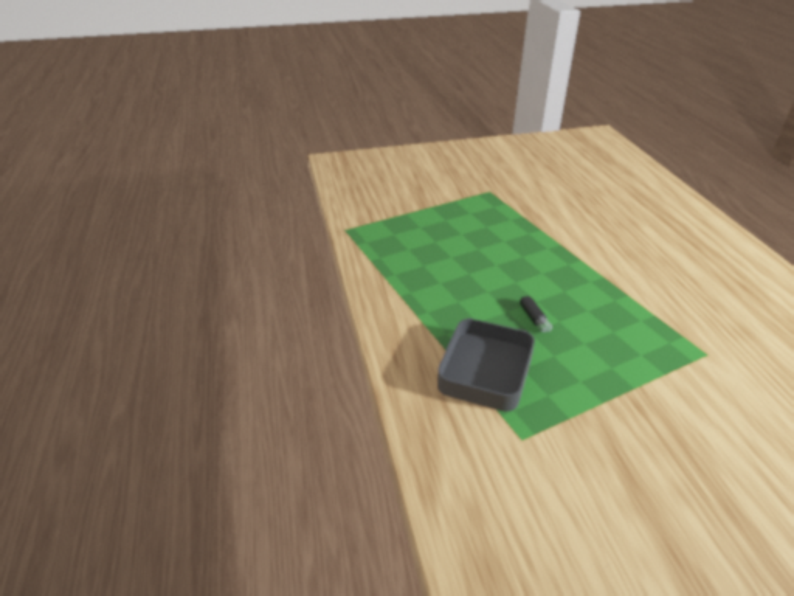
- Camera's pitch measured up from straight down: 52 degrees
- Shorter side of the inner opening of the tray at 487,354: 0.078 metres
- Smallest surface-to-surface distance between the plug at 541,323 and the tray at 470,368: 0.029 metres
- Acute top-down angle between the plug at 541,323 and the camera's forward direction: 17 degrees
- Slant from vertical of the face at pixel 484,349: 90 degrees
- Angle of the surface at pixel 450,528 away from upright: 90 degrees
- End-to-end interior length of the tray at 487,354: 0.093 metres
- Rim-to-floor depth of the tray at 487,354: 0.020 metres
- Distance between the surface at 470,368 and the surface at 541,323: 0.103 metres
